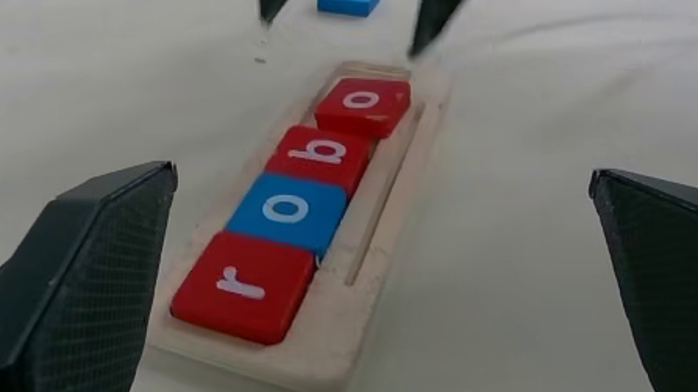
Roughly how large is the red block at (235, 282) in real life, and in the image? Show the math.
Physical size ≈ 3.4 cm
Edge pixels: (190, 270), (300, 301)
Size in pixels = √((300 - 190)² + (301 - 270)²) = 114 px
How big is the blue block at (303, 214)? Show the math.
Physical size ≈ 3.3 cm
Edge pixels: (245, 196), (338, 225)
Size in pixels = √((338 - 245)² + (225 - 196)²) = 97 px
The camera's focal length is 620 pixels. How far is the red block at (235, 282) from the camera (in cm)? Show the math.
Depth = focal length × physical size / size in pixels = 620 × 3.4 / 114 = 18.5 cm
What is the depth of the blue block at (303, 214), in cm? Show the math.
Depth = focal length × physical size / size in pixels = 620 × 3.3 / 97 = 21.1 cm
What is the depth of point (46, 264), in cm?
6.4
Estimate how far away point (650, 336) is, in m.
0.09
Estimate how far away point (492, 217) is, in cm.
22.6
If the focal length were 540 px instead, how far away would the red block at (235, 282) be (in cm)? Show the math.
Depth = focal length × physical size / size in pixels = 540 × 3.4 / 114 = 16.1 cm
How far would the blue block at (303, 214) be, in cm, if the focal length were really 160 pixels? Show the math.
Depth = focal length × physical size / size in pixels = 160 × 3.3 / 97 = 5.4 cm
